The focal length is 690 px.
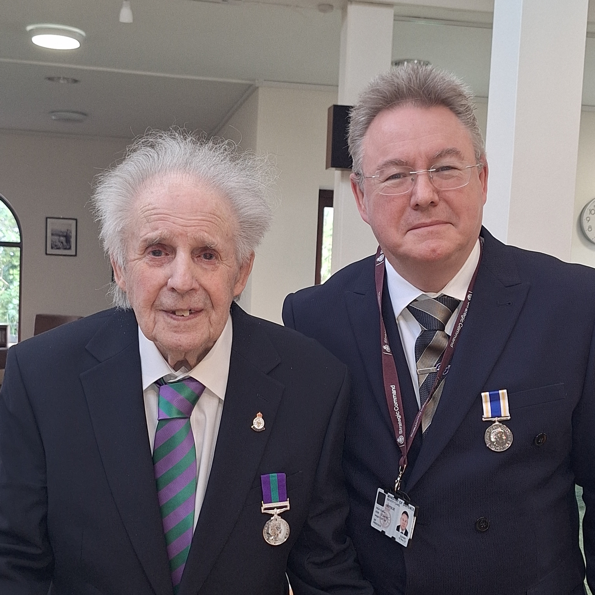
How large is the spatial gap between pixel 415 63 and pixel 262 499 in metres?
1.12

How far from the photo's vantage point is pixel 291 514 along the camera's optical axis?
1603 mm

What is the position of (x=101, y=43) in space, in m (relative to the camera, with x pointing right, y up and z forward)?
(-1.54, 1.99, 5.43)

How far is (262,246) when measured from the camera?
6.49 metres

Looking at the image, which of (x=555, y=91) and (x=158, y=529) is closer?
(x=158, y=529)

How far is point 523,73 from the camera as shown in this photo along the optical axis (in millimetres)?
2963

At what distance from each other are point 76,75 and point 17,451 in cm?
554

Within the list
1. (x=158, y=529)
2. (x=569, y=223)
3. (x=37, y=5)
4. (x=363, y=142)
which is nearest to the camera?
(x=158, y=529)

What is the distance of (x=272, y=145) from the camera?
21.6 feet

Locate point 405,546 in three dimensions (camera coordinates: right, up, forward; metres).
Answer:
(0.25, -0.58, 1.60)

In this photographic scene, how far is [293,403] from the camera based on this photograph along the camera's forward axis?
5.47 feet

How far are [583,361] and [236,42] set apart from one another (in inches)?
173

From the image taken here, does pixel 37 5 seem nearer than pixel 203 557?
No

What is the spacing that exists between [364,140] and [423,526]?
96cm

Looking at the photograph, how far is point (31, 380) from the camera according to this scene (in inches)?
60.6

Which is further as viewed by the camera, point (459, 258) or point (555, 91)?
point (555, 91)

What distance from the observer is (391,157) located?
5.49 feet

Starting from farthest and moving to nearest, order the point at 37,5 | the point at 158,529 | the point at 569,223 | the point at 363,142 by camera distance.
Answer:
1. the point at 37,5
2. the point at 569,223
3. the point at 363,142
4. the point at 158,529

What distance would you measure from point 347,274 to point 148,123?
6.97 meters

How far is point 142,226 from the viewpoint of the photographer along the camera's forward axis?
153 cm

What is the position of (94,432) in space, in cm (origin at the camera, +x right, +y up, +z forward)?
(-44, -30, 151)

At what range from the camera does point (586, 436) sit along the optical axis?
5.34 feet

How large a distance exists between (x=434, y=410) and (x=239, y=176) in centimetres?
72
